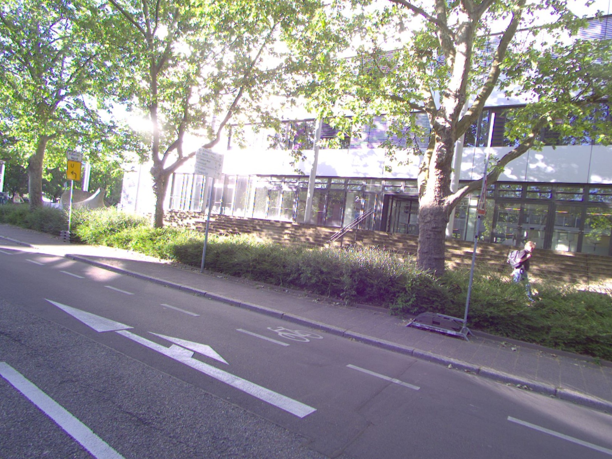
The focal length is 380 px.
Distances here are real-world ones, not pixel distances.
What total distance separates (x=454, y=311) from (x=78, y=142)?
86.3 ft

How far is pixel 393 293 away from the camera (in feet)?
27.7

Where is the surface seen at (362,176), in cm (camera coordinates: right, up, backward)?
(348, 315, -2315)

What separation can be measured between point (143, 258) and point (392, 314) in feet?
29.5

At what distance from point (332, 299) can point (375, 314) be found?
3.95 feet

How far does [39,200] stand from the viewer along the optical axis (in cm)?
1973

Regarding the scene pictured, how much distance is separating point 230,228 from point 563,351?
1747 cm

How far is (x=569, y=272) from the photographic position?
1264cm

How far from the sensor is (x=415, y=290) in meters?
8.03

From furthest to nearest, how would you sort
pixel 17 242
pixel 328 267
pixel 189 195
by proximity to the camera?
1. pixel 189 195
2. pixel 17 242
3. pixel 328 267

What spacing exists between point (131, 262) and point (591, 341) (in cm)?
1188

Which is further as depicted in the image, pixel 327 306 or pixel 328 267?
pixel 328 267

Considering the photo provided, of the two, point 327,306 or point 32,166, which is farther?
point 32,166

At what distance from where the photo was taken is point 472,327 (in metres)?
7.42

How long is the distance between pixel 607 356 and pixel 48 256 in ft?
46.4

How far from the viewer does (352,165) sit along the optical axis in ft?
77.3

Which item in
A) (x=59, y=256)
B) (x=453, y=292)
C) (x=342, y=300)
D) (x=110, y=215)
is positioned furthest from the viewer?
(x=110, y=215)

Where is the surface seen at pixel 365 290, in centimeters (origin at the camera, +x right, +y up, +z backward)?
(142, -139, -892)

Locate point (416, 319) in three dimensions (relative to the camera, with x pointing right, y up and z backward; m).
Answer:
(2.31, -1.80, -7.76)

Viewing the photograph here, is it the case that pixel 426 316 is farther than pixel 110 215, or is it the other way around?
pixel 110 215

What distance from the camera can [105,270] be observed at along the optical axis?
35.0ft

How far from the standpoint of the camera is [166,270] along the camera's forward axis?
1126cm

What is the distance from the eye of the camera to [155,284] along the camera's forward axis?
31.4 ft
